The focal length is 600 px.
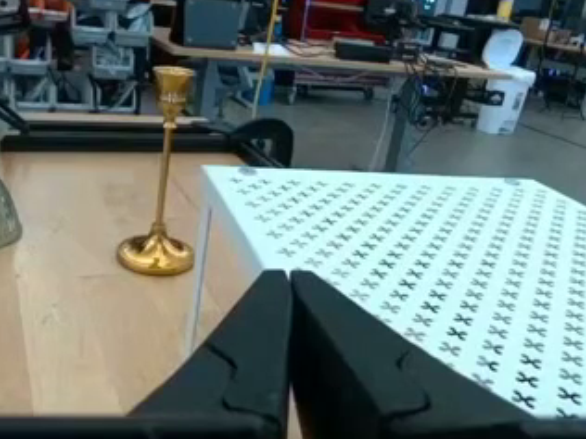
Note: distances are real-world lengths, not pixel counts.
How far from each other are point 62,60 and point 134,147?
5.495ft

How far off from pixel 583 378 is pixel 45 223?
0.458 meters

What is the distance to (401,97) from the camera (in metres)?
3.172

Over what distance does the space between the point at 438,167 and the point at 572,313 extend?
3539 millimetres

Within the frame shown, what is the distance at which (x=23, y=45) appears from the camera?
2.131 meters

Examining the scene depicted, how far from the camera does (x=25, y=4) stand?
0.510m

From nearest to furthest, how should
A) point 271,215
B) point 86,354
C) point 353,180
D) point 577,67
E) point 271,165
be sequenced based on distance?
1. point 271,215
2. point 353,180
3. point 86,354
4. point 271,165
5. point 577,67

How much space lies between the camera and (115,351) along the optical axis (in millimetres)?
382

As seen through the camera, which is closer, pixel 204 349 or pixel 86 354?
pixel 204 349

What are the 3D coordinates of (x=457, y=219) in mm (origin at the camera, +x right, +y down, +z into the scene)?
(80, 0, 310)

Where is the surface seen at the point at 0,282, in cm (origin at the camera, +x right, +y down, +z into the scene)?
(-21.7, 4.7, 42.8)

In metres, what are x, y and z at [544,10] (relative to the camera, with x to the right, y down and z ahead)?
(2.074, -1.753, 5.179)

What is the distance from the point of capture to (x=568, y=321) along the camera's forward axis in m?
0.230

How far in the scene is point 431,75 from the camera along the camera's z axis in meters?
2.834

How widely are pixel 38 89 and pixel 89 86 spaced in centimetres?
19.6

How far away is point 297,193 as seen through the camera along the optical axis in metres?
0.306

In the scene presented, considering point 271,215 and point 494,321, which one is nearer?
point 494,321

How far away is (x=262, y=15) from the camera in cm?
291.5

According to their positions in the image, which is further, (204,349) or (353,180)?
(353,180)

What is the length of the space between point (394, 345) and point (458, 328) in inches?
5.61

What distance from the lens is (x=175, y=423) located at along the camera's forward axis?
0.035 meters

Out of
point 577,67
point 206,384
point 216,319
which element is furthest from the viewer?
point 577,67
